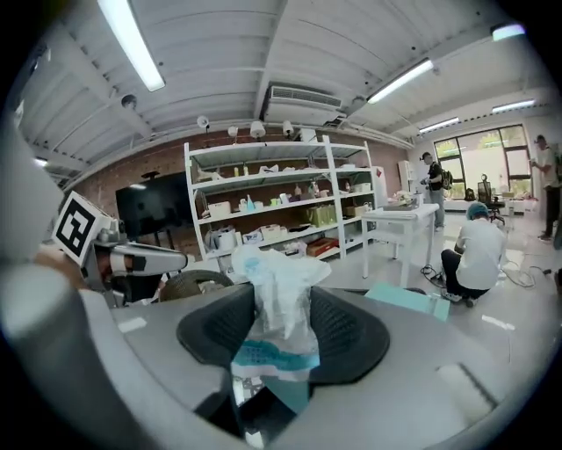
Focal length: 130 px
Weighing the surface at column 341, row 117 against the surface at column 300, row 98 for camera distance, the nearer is the surface at column 300, row 98.
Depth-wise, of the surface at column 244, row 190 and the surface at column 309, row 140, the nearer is the surface at column 309, row 140.
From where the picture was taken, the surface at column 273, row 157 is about 2.12m away.
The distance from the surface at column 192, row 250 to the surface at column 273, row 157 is 2.07m.
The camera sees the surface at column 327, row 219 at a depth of 1.94m.
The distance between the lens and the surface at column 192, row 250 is 1.94m.
